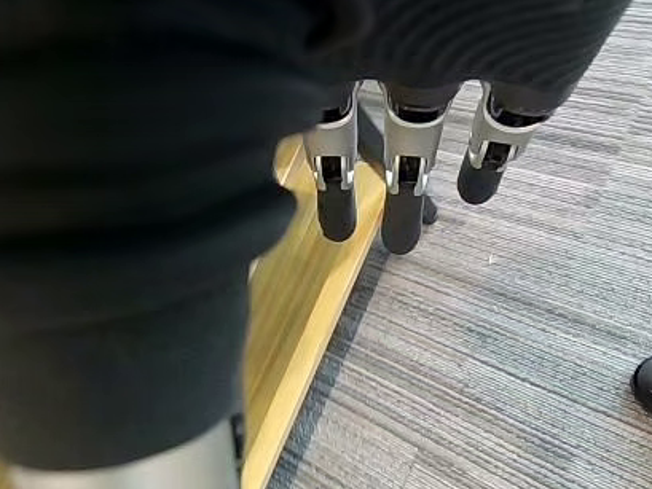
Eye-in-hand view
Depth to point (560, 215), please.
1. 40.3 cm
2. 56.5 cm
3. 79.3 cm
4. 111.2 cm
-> 2
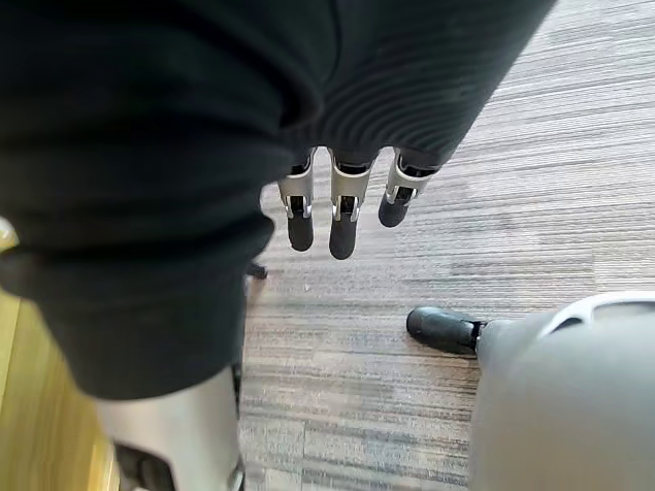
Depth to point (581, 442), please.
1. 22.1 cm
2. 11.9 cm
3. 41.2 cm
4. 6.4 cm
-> 2
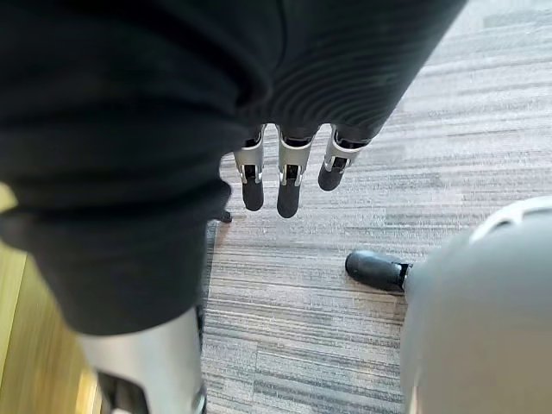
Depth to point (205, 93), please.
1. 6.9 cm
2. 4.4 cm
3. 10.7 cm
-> 2
